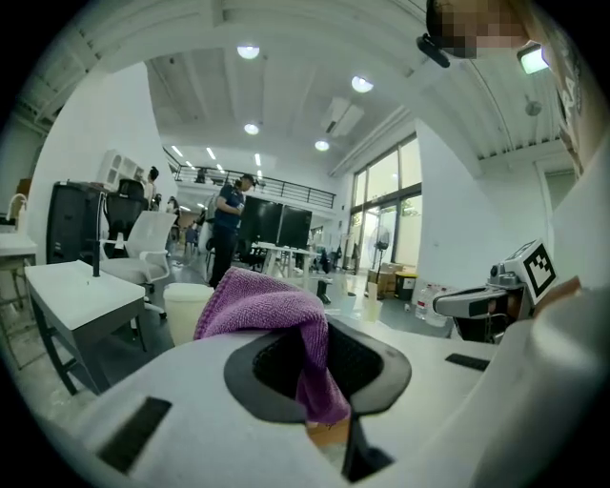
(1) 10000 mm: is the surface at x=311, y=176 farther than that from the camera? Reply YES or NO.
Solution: NO
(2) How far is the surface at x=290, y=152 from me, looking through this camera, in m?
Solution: approx. 6.237 m
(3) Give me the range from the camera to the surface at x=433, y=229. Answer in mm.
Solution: approx. 2350 mm
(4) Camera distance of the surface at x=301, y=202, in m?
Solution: approx. 6.436 m
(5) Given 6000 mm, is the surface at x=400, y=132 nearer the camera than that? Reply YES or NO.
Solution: YES
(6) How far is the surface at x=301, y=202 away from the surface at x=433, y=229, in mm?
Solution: approx. 5232 mm
